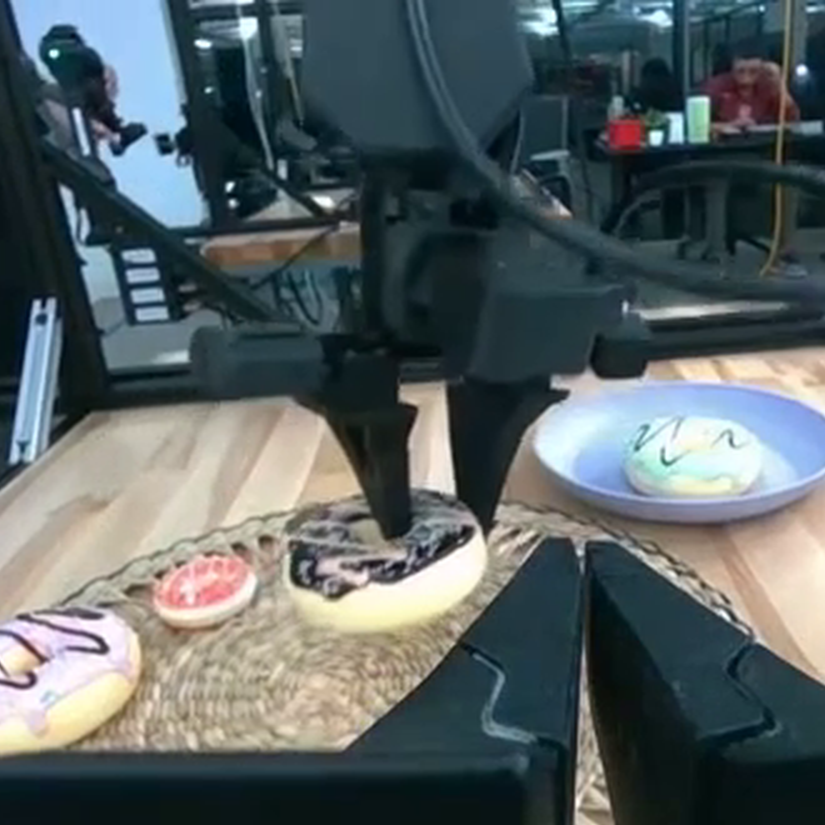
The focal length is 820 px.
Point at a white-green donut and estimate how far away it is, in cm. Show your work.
Pixel: (696, 458)
Endpoints: (626, 457), (761, 457)
Apparent size = 761 − 626 = 135 px
Physical size ≈ 8.0 cm
Distance = focal length × physical size ÷ apparent size = 820 × 8.0 ÷ 135 = 48.6 cm
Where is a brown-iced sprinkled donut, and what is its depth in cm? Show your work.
Pixel: (366, 586)
Endpoints: (283, 574), (486, 551)
Apparent size = √((486 − 283)² + (574 − 551)²) = 204 px
Physical size ≈ 7.9 cm
Distance = focal length × physical size ÷ apparent size = 820 × 7.9 ÷ 204 = 31.8 cm
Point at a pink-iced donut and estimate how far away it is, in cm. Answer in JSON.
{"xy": [38, 676], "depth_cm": 32.9}
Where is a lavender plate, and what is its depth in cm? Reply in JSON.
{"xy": [588, 426], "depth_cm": 58.5}
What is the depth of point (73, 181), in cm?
68.1
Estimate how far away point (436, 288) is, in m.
0.295
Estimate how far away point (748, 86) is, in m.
3.811
